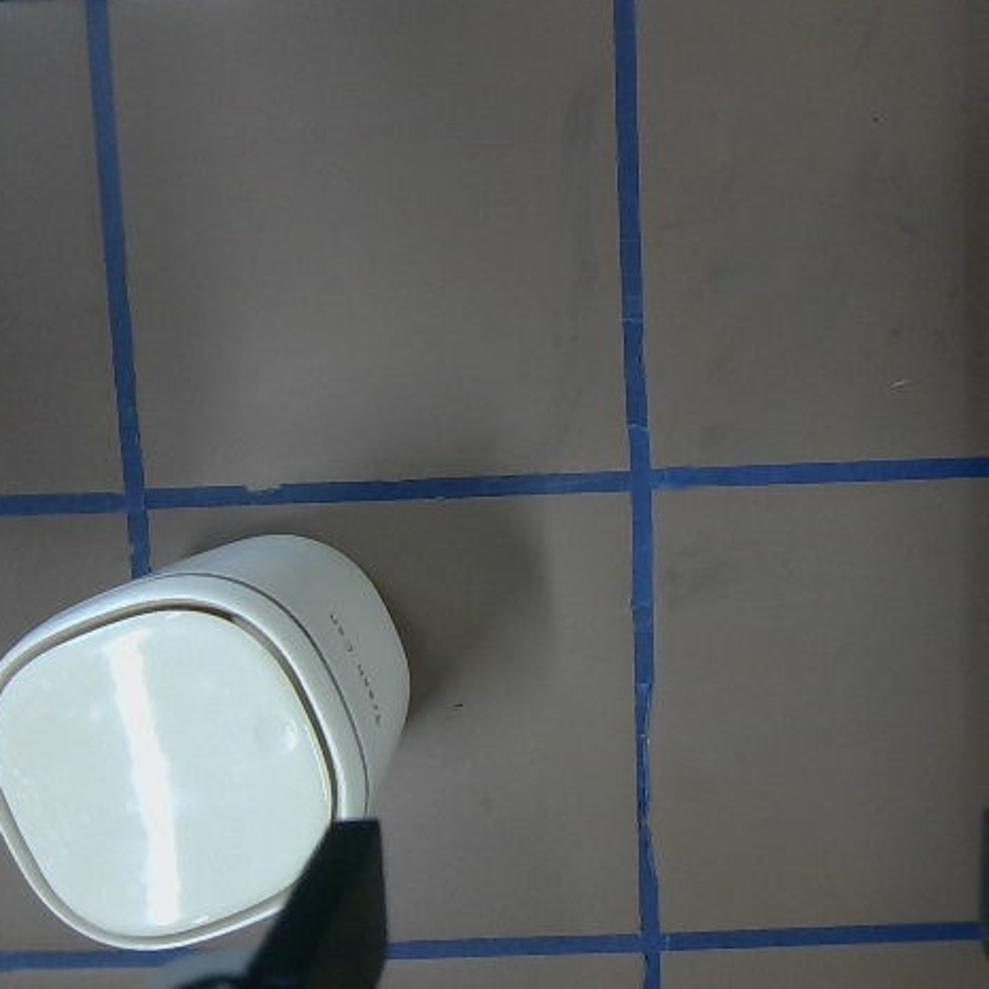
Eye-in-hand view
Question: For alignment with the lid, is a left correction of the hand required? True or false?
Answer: true

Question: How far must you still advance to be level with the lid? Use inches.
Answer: I'd say 7 in.

